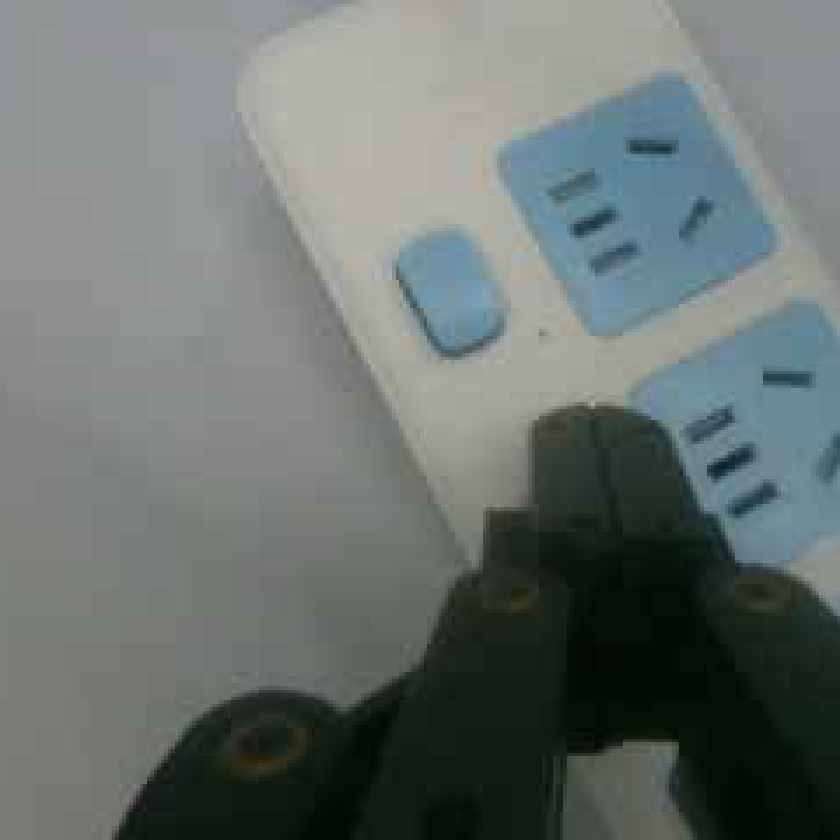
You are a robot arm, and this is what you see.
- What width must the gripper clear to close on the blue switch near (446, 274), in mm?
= 12
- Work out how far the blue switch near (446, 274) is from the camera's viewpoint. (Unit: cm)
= 11.2
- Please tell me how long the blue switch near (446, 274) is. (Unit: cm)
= 1.9
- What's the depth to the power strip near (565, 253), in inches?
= 4.5
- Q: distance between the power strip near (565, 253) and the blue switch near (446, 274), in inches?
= 0.7
